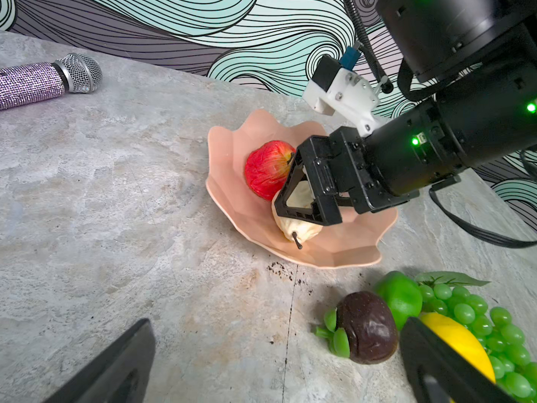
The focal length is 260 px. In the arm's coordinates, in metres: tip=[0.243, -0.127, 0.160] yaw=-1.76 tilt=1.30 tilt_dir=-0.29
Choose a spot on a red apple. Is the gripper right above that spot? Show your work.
Red apple: pixel (268, 161)
Going straight down, the gripper lands: below the image
Offset right in the image ≈ 0.024 m
Offset up in the image ≈ 0.206 m
Image right, in the arm's axes = (cos(yaw), sin(yaw)) = (cos(-1.76), sin(-1.76)) = (-0.188, -0.982)
Image up, in the arm's axes = (-sin(yaw), cos(yaw)) = (0.982, -0.188)
Move = offset right · image right + offset up · image up = 0.024 · (-0.188, -0.982) + 0.206 · (0.982, -0.188) = (0.198, -0.062) m
New position = tip + move = (0.243, -0.127) + (0.198, -0.062) = (0.441, -0.189) m
Distance to move = √(0.198² + (-0.062)²) = 0.207 m
Lined up (within 0.02 m)? 0.207 ≥ 0.02, so no
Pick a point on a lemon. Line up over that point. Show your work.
Lemon: pixel (450, 331)
Going straight down, the gripper lands: below the image
Offset right in the image ≈ 0.218 m
Offset up in the image ≈ 0.054 m
Image right, in the arm's axes = (cos(yaw), sin(yaw)) = (cos(-1.76), sin(-1.76)) = (-0.188, -0.982)
Image up, in the arm's axes = (-sin(yaw), cos(yaw)) = (0.982, -0.188)
Move = offset right · image right + offset up · image up = 0.218 · (-0.188, -0.982) + 0.054 · (0.982, -0.188) = (0.012, -0.224) m
New position = tip + move = (0.243, -0.127) + (0.012, -0.224) = (0.255, -0.351) m
Distance to move = √(0.012² + (-0.224)²) = 0.224 m
Lined up before moving (within 0.02 m)? 0.224 ≥ 0.02, so no
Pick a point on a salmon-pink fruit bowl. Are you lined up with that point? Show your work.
Salmon-pink fruit bowl: pixel (344, 245)
Going straight down, the gripper lands: below the image
Offset right in the image ≈ 0.134 m
Offset up in the image ≈ 0.144 m
Image right, in the arm's axes = (cos(yaw), sin(yaw)) = (cos(-1.76), sin(-1.76)) = (-0.188, -0.982)
Image up, in the arm's axes = (-sin(yaw), cos(yaw)) = (0.982, -0.188)
Move = offset right · image right + offset up · image up = 0.134 · (-0.188, -0.982) + 0.144 · (0.982, -0.188) = (0.116, -0.159) m
New position = tip + move = (0.243, -0.127) + (0.116, -0.159) = (0.359, -0.286) m
Distance to move = √(0.116² + (-0.159)²) = 0.197 m
Lined up (within 0.02 m)? 0.197 ≥ 0.02, so no
